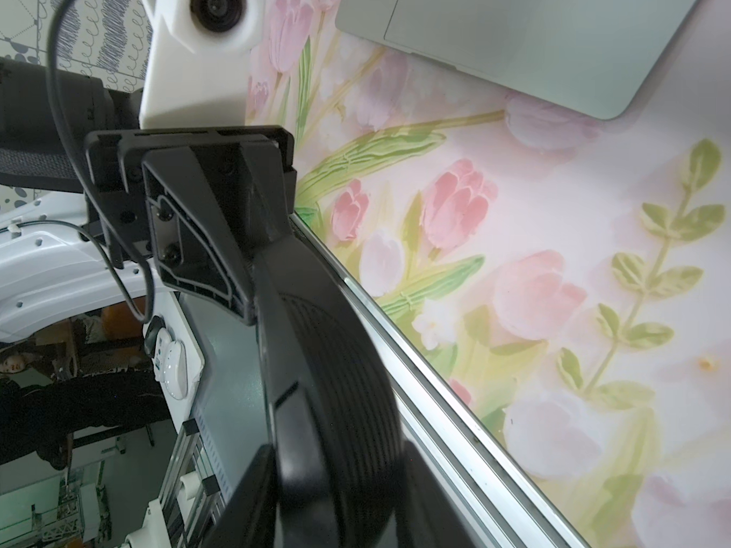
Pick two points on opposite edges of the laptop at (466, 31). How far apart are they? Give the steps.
Real size ≈ 29.1 cm
Opposite edges: (342, 31), (675, 31)
Size in the image = 675 - 342 = 333 px
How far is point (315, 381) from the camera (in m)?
0.077
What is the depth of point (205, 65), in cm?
16.1
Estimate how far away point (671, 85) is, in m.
0.210
